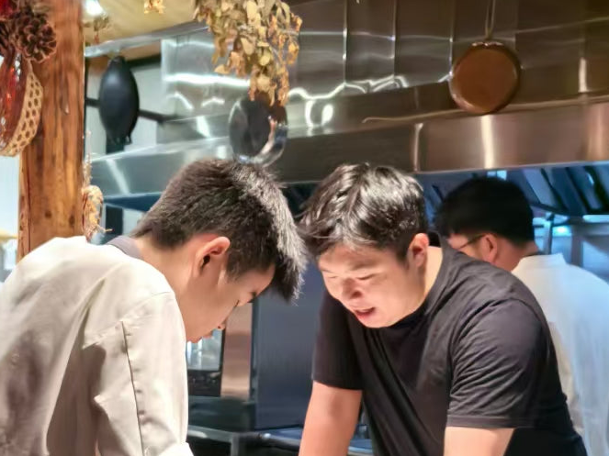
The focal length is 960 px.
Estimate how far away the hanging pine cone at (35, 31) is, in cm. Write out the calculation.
Edge pixels: (32, 1), (32, 62)
Physical span ~ 15.0 cm
Span in pixels = 62 - 1 = 61 px
Depth = focal length * physical span / span in pixels = 960 * 15.0 / 61 = 236.1 cm
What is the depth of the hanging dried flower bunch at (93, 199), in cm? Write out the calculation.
Edge pixels: (89, 161), (91, 240)
Physical span ~ 21.5 cm
Span in pixels = sqrt((91 - 89)**2 + (240 - 161)**2) = 79 px
Depth = focal length * physical span / span in pixels = 960 * 21.5 / 79 = 261.3 cm
